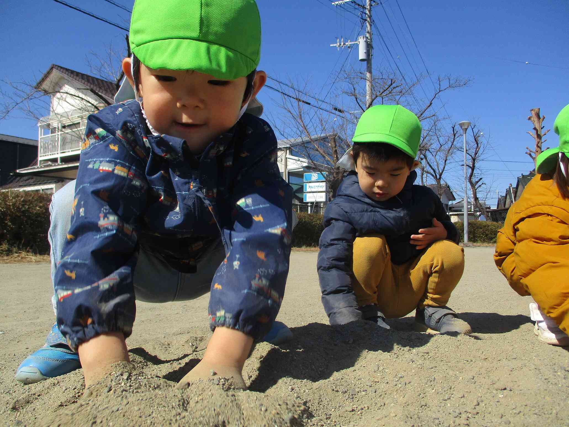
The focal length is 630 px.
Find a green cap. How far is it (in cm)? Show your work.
Position in the image: (389, 128)
Edges: (358, 121), (420, 134)
Apparent size = sqrt((420 - 358)^2 + (134 - 121)^2) = 63 px
Real size ≈ 15.3 cm
Depth = focal length * real size / apparent size = 630 * 15.3 / 63 = 153.0 cm
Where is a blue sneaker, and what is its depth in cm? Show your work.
Position in the image: (48, 360)
Edges: (17, 380), (68, 347)
Apparent size = sqrt((68 - 17)^2 + (380 - 347)^2) = 61 px
Real size ≈ 11.1 cm
Depth = focal length * real size / apparent size = 630 * 11.1 / 61 = 114.6 cm
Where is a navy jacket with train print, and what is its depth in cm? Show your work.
Position in the image: (174, 222)
Edges: (66, 242), (290, 201)
Apparent size = sqrt((290 - 66)^2 + (242 - 201)^2) = 228 px
Real size ≈ 40.0 cm
Depth = focal length * real size / apparent size = 630 * 40.0 / 228 = 110.5 cm
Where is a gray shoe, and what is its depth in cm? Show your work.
Position in the image: (440, 321)
Edges: (415, 317), (471, 328)
Apparent size = sqrt((471 - 415)^2 + (328 - 317)^2) = 57 px
Real size ≈ 13.2 cm
Depth = focal length * real size / apparent size = 630 * 13.2 / 57 = 145.9 cm
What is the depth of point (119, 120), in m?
1.124
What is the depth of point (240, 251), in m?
1.054
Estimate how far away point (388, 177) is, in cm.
147.8
